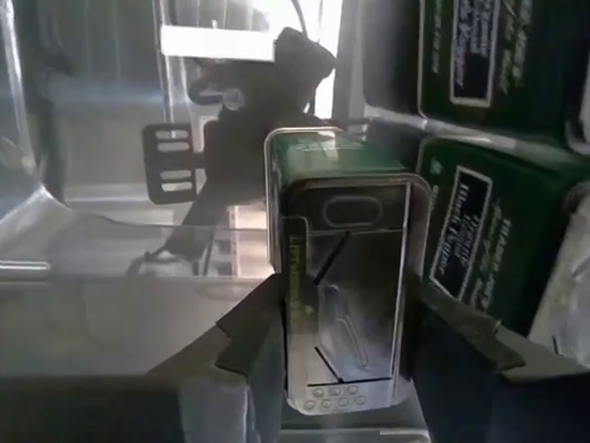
Need the camera-distance difference: the spot at pixel (x=523, y=302) minus the spot at pixel (x=449, y=337). 1.1 inches.
Need the camera-distance difference: the spot at pixel (x=135, y=80) minus the spot at pixel (x=418, y=297). 2.2 inches.
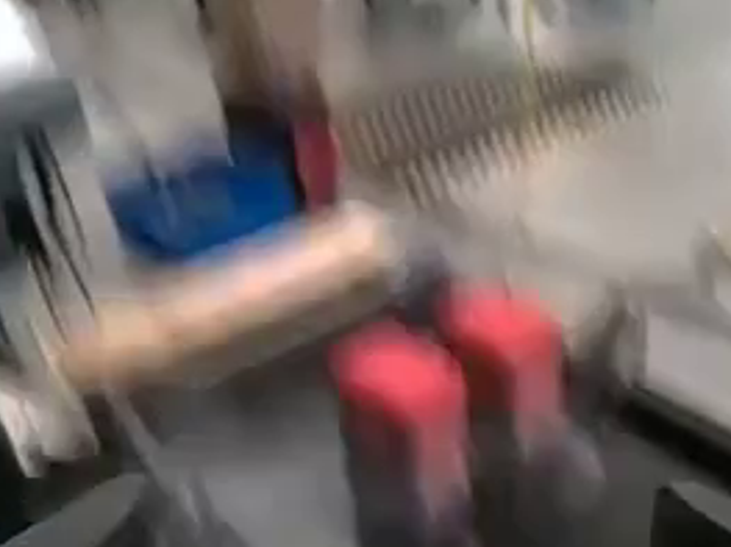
Need the camera-distance difference: the spot at pixel (x=432, y=162) minus the spot at pixel (x=562, y=348). 98.6 inches.
Need the camera-distance difference: the spot at pixel (x=512, y=109) minus the spot at pixel (x=270, y=501). 110.3 inches.
